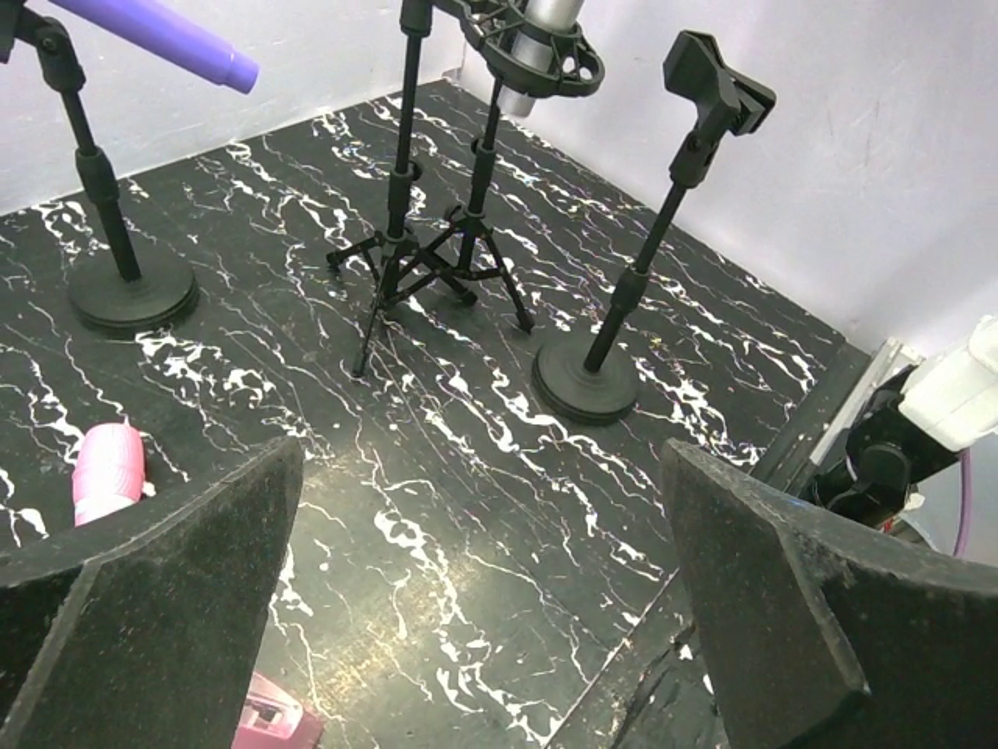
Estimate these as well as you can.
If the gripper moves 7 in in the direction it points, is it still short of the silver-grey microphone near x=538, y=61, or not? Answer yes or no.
Yes
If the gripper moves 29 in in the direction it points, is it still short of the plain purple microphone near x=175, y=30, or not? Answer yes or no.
No
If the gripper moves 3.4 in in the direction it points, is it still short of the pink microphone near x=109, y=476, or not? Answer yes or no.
Yes
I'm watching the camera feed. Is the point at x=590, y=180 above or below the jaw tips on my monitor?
Above
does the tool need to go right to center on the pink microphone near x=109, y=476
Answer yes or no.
No
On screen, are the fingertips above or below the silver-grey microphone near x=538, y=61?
Below
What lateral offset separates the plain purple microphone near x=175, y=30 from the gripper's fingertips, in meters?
left by 0.214
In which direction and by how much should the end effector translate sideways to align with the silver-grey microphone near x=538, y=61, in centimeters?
right by 3.3
